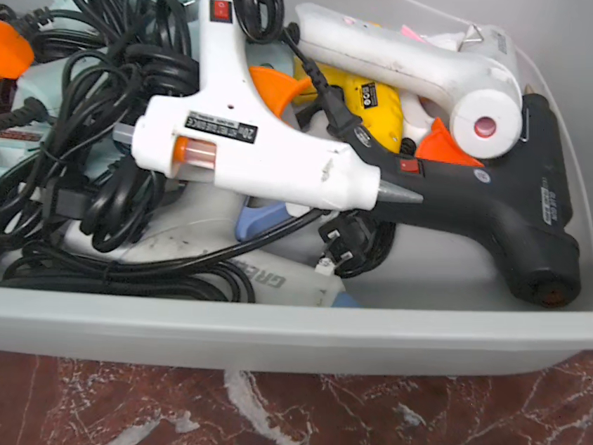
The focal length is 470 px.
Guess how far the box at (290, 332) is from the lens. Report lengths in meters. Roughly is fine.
0.16 m.
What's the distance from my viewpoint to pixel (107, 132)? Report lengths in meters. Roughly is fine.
0.23 m.
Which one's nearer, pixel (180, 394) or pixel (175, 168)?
Pixel (175, 168).
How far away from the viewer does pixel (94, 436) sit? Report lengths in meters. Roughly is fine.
0.24 m.
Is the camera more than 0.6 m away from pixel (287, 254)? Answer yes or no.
No.
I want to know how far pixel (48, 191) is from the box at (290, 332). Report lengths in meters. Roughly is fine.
0.14 m.
